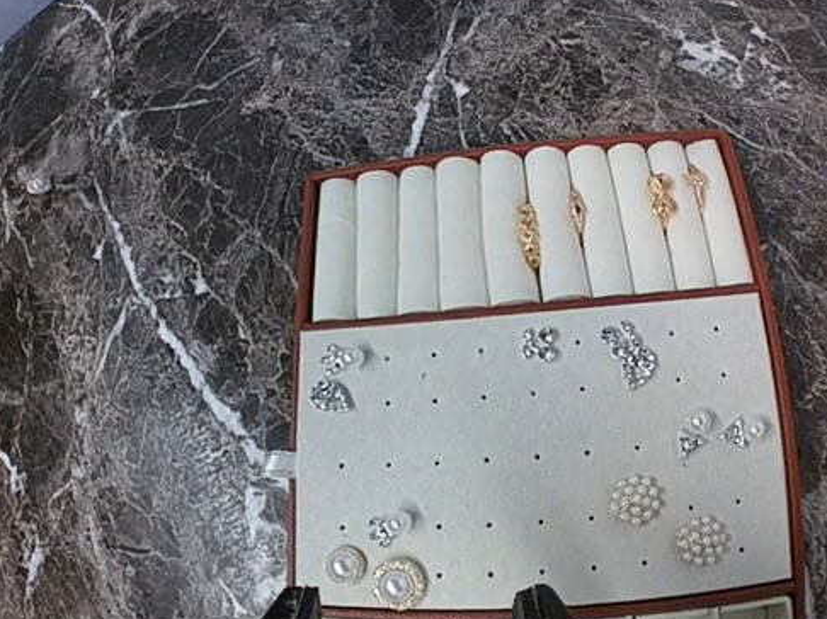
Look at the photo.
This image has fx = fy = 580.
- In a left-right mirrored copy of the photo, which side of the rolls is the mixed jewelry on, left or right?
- Left
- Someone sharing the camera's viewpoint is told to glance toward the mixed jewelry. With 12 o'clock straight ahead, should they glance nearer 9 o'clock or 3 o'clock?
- 3 o'clock
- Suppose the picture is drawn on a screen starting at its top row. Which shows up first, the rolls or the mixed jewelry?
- The rolls
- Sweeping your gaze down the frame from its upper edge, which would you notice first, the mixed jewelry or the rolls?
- The rolls
